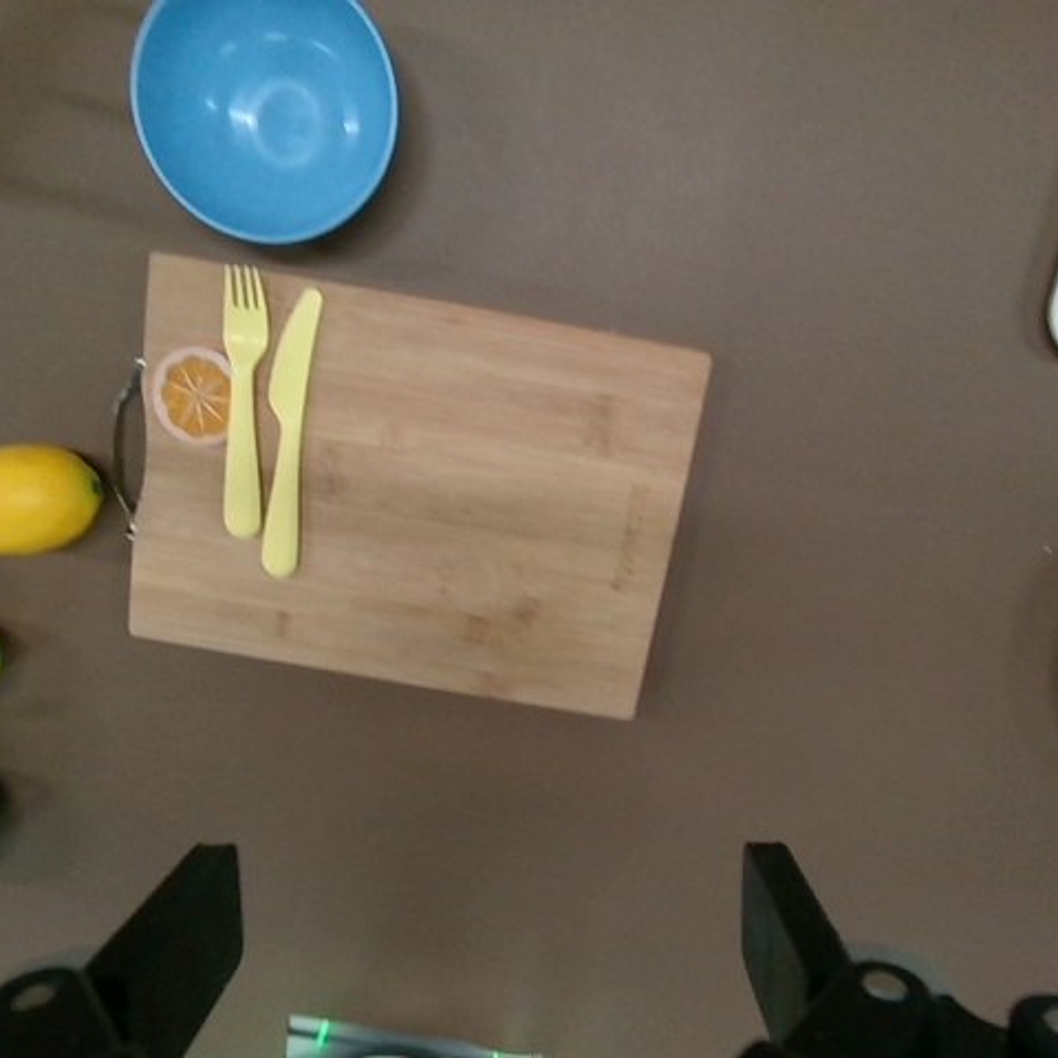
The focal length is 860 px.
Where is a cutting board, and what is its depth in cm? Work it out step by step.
Position in the image: (474, 530)
Edges: (149, 445), (672, 537)
Apparent size = sqrt((672 - 149)**2 + (537 - 445)**2) = 531 px
Physical size ~ 32.1 cm
Distance = focal length * physical size / apparent size = 860 * 32.1 / 531 = 52.0 cm
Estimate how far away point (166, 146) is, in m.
0.446
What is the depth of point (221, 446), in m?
0.510
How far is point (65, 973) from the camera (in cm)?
11.0
